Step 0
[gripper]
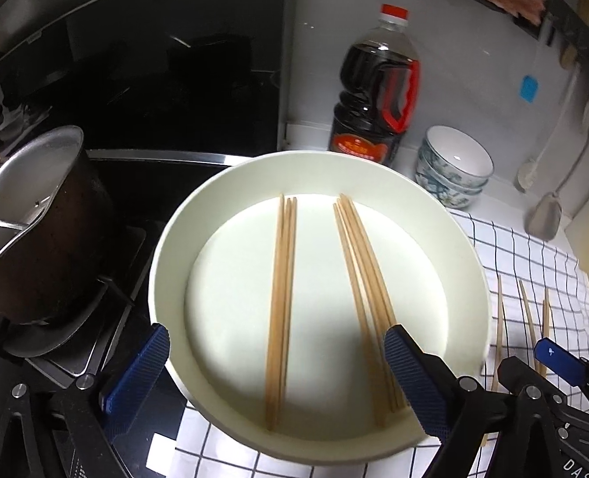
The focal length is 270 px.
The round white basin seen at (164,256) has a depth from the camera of one hundred ninety-five millimetres.
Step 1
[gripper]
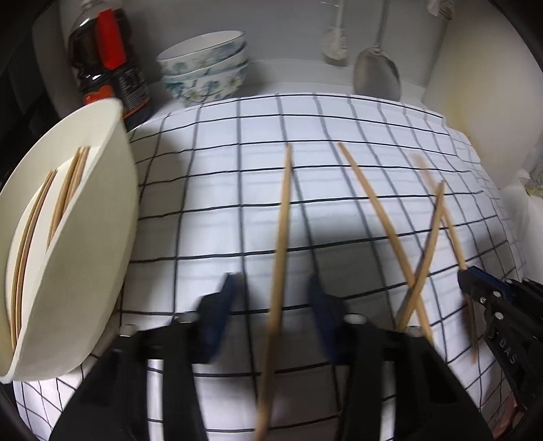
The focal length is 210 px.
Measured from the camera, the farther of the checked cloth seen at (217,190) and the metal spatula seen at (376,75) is the metal spatula.
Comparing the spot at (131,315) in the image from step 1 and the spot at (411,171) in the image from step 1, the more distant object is the spot at (411,171) in the image from step 1.
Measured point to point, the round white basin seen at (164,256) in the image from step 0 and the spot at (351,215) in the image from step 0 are two hundred three millimetres apart.
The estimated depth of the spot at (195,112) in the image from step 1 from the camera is two hundred eight millimetres.
